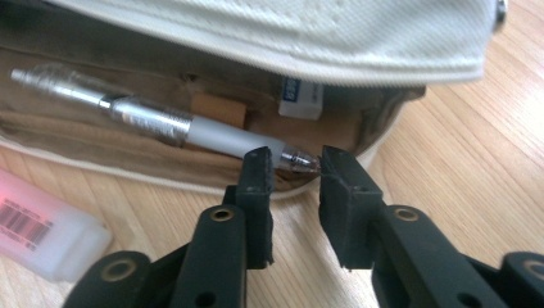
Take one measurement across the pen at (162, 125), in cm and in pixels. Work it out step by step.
Real size: about 1.4 cm
Endpoints: (159, 137), (169, 108)
Size in the image = sqrt((169 - 159)^2 + (137 - 108)^2) = 31 px
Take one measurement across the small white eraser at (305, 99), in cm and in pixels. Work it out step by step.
Real size: about 1.8 cm
Endpoints: (281, 95), (323, 102)
Size in the image = sqrt((323 - 281)^2 + (102 - 95)^2) = 43 px
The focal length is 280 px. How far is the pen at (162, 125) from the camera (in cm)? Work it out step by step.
Distance from the camera = focal length * real size / size in the image = 280 * 1.4 / 31 = 12.6 cm
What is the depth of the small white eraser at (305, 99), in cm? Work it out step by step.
Distance from the camera = focal length * real size / size in the image = 280 * 1.8 / 43 = 11.7 cm
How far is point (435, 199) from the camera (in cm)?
12.3
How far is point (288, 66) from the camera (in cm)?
6.8
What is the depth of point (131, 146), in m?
0.12
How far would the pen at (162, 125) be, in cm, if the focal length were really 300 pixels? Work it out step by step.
Distance from the camera = focal length * real size / size in the image = 300 * 1.4 / 31 = 13.5 cm
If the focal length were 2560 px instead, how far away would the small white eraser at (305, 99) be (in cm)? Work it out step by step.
Distance from the camera = focal length * real size / size in the image = 2560 * 1.8 / 43 = 107.2 cm
